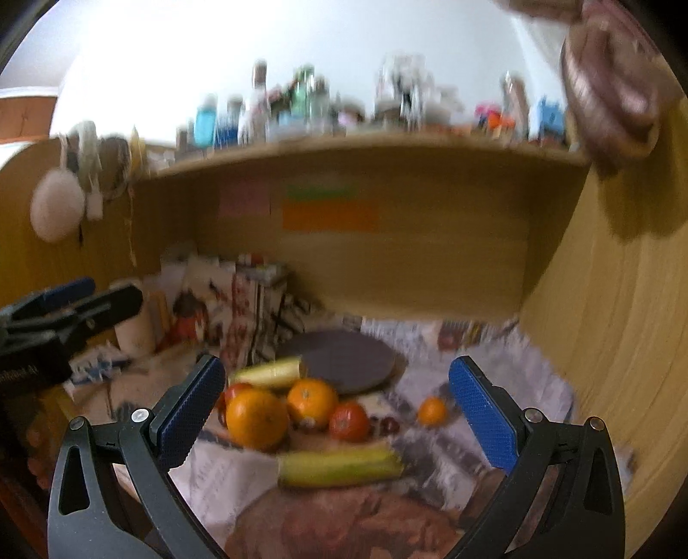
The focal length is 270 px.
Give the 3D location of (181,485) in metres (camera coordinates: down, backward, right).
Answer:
(0.197, -0.173, -0.152)

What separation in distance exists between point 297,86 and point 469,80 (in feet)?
1.171

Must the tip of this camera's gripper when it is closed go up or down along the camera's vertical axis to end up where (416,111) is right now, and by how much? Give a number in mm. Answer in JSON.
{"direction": "up", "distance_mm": 246}

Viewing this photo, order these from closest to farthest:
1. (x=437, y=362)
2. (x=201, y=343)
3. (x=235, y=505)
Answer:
(x=235, y=505) → (x=437, y=362) → (x=201, y=343)

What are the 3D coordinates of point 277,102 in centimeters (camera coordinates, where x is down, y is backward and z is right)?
(-36.8, -43.7, -11.8)

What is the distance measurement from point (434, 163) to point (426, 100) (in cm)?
18.0

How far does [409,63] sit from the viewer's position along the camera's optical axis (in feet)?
1.178

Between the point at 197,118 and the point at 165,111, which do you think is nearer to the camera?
the point at 197,118

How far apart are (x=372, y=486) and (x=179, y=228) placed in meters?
0.651

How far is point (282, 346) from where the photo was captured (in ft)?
1.465

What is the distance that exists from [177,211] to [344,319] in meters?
0.477

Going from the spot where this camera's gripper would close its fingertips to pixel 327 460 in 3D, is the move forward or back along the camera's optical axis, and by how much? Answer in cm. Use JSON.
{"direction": "forward", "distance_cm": 7.3}

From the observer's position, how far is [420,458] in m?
0.225

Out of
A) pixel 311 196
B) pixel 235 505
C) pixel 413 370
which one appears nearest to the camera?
pixel 235 505

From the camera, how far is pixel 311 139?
289mm

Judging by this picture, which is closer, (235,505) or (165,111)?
(235,505)

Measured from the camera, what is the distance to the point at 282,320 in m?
0.514

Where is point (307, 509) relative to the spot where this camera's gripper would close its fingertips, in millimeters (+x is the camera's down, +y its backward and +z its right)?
(157, -39, -26)

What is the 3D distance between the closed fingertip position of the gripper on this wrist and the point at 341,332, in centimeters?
38.2

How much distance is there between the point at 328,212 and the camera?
1.736 feet

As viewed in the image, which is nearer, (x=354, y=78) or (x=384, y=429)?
(x=384, y=429)

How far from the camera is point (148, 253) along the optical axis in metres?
0.476

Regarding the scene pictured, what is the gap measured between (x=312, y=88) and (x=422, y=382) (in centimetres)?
51.8

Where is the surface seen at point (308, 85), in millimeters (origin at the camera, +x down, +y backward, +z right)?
(-351, -369, -48)

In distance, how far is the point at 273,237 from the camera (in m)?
0.575

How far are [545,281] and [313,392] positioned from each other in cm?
41.5

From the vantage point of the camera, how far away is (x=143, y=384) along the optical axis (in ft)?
1.001
